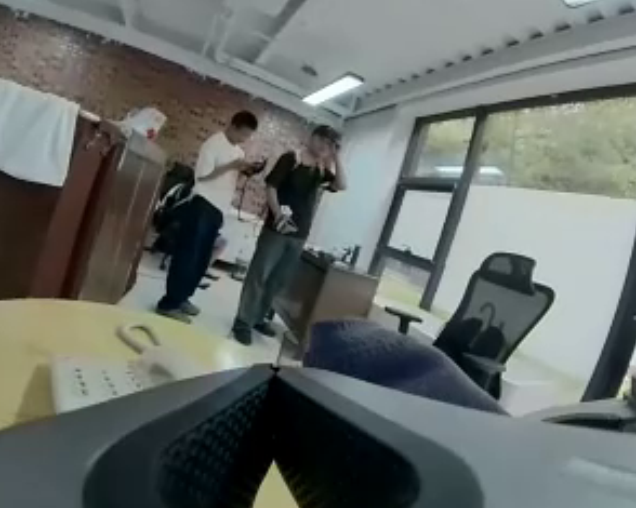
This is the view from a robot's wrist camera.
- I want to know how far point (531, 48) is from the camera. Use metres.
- Roughly 2.096 metres.
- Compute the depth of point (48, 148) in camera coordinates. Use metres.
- Close to 0.623 metres.
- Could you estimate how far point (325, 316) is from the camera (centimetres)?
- Depth: 232.2 centimetres.
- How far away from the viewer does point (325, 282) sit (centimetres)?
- Around 226.1 centimetres.
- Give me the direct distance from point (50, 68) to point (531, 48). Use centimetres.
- That's roughly 518.9 centimetres.
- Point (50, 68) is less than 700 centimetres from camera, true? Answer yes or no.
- yes
